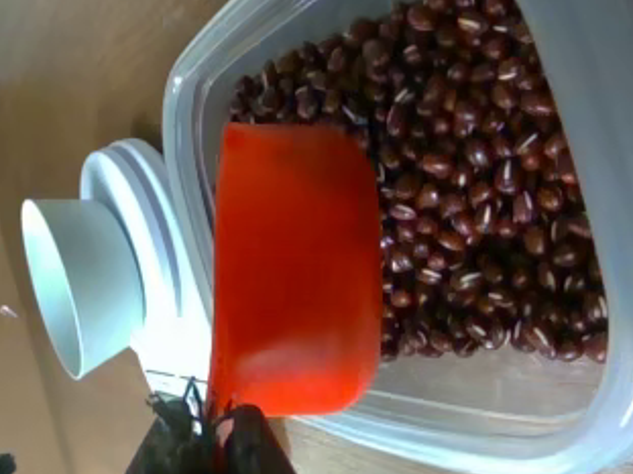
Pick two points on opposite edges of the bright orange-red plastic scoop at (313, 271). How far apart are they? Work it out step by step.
Physical size ≈ 3.1 cm
Opposite edges: (215, 269), (380, 273)
Size in pixels = √((380 − 215)² + (273 − 269)²) = 165 px
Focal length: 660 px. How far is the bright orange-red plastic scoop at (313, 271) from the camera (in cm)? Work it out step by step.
Depth = focal length × physical size ÷ size in pixels = 660 × 3.1 ÷ 165 = 12.4 cm
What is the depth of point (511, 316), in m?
0.162
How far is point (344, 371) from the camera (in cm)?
11.8
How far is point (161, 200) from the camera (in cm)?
39.3
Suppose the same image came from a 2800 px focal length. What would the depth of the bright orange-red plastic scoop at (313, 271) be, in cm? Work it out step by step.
Depth = focal length × physical size ÷ size in pixels = 2800 × 3.1 ÷ 165 = 52.6 cm
